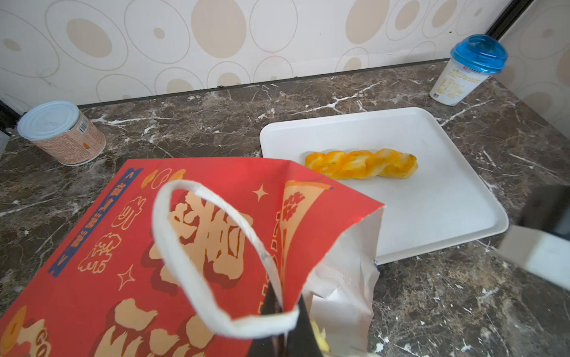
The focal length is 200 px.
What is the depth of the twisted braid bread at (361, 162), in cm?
32.4
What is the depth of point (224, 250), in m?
0.14
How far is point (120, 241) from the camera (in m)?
0.18
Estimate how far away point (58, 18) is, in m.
0.32
